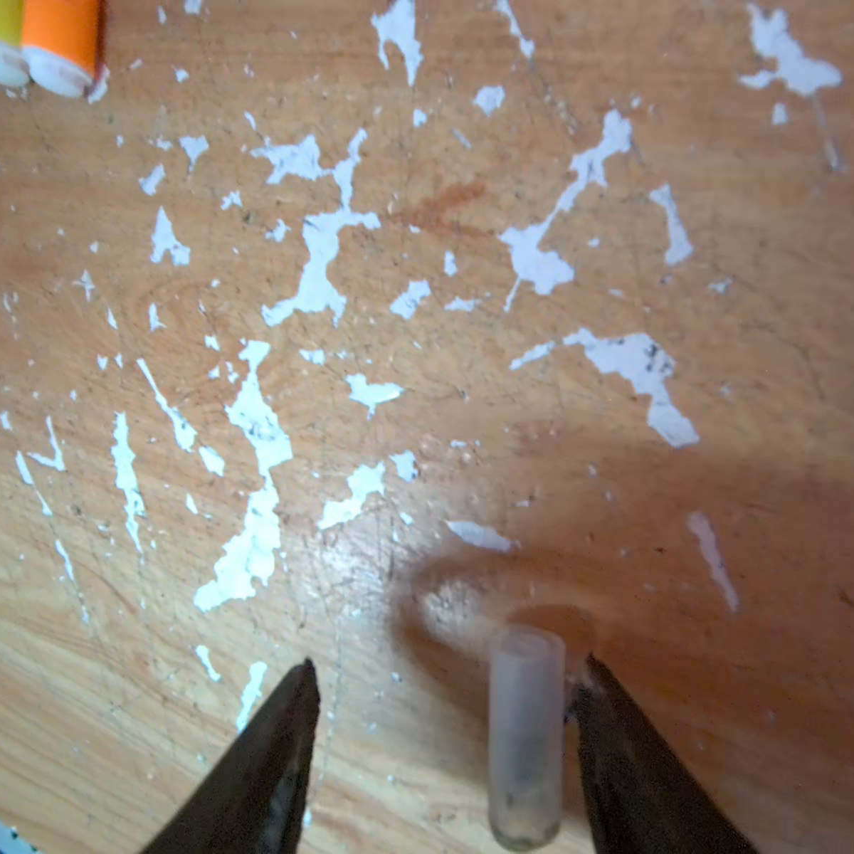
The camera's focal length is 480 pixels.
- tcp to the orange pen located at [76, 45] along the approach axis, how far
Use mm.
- Roughly 98 millimetres.
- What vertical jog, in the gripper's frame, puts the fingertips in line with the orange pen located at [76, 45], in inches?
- 4.4 inches up.
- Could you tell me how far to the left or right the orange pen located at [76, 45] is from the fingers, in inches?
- 3.9 inches to the left.
